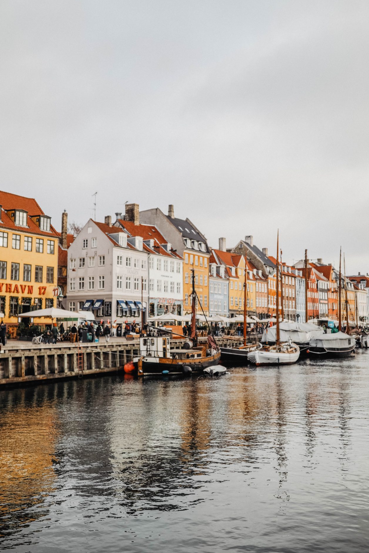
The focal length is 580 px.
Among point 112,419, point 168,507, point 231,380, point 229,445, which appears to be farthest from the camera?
point 231,380

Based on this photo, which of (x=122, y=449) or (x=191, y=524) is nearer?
(x=191, y=524)

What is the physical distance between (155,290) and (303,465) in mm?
59030

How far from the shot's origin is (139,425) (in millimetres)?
23005

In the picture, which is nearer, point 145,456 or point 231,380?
point 145,456

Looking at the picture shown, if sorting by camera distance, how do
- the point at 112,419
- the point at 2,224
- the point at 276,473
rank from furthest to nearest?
the point at 2,224 → the point at 112,419 → the point at 276,473

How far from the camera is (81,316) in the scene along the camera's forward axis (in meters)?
45.5

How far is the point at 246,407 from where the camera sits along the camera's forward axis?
28.2 meters

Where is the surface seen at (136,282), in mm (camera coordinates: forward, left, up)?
(71501, 6011, -767)

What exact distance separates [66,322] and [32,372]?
677 inches

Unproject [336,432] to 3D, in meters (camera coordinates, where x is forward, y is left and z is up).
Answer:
(21.78, -5.68, -5.83)

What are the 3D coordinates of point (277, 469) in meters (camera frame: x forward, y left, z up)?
(16.53, -2.63, -5.47)

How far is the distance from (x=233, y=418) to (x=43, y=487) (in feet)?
38.5

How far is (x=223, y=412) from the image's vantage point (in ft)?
86.8

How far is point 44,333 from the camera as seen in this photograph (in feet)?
142

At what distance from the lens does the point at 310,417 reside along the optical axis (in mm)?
25238

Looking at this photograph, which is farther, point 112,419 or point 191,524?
point 112,419

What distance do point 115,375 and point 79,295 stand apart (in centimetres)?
2627

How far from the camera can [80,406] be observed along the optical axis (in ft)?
91.7

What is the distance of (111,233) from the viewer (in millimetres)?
68873

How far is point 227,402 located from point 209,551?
18888mm

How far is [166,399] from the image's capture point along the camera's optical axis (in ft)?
101

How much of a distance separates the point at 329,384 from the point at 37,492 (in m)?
28.2
